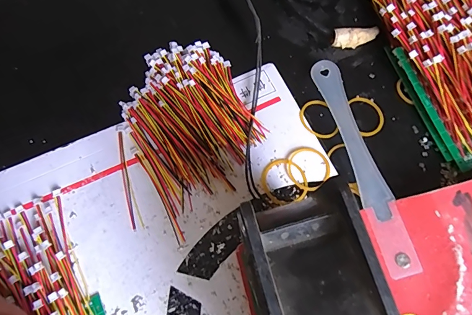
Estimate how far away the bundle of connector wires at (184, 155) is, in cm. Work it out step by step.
Edge pixels: (201, 42), (181, 243)
Actual size ~ 14.4 cm
Size in pixels = sqrt((201 - 181)**2 + (243 - 42)**2) = 202 px
Focal length ~ 360 px
Distance = focal length * actual size / size in pixels = 360 * 14.4 / 202 = 25.7 cm
